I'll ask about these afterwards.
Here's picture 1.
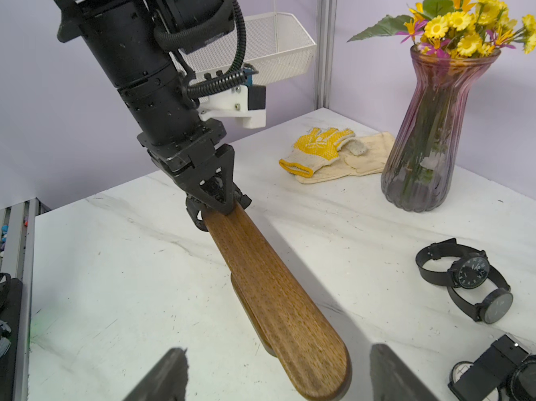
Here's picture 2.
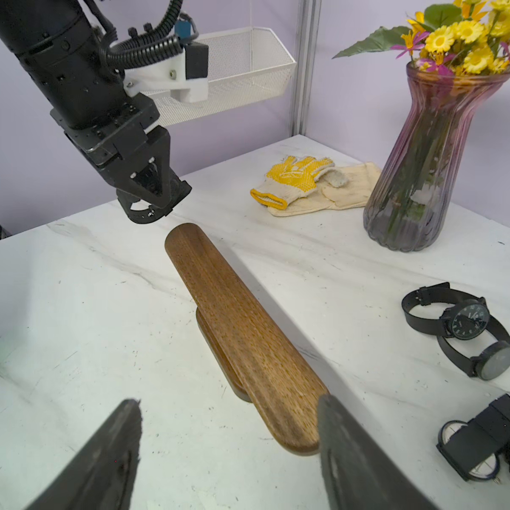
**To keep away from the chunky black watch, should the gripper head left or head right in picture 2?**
left

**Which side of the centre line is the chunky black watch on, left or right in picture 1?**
right

